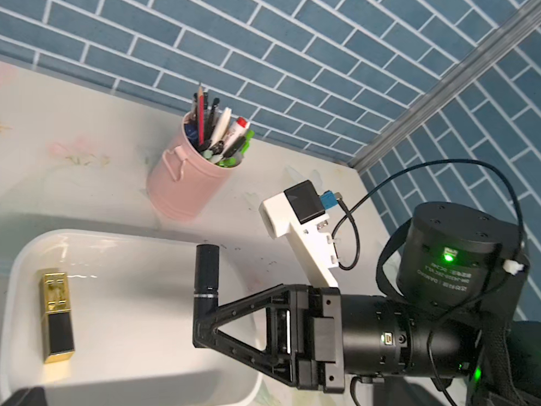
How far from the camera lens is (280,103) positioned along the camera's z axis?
74.5 cm

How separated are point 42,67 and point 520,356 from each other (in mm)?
637

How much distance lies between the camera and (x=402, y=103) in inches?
34.11

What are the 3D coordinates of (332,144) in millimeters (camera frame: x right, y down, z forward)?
(141, -132, 907)

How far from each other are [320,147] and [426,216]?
65.9 centimetres

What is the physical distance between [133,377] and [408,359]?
257mm

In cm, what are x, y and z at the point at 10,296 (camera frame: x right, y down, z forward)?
(-21.0, 7.1, 27.1)

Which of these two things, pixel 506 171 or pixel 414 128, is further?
pixel 414 128

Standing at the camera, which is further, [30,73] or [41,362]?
[30,73]

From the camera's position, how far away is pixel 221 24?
1.838 feet

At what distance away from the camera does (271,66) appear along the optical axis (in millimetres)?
663

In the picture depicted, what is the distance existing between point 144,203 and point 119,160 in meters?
0.071

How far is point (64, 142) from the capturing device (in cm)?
44.9

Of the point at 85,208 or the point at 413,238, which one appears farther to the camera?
the point at 85,208

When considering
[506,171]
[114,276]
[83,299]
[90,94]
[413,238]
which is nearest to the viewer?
[413,238]

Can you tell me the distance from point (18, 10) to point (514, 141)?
85.0 centimetres

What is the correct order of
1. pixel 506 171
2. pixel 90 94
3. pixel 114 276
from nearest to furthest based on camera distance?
1. pixel 114 276
2. pixel 90 94
3. pixel 506 171

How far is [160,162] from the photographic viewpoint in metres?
0.477

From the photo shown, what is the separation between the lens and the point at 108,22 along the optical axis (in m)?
0.497

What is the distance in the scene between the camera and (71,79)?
0.511 m

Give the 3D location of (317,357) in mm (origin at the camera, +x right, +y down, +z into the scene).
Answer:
(27, 90, 242)

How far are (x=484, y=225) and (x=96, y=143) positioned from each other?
45.0cm

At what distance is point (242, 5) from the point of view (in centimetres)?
54.8
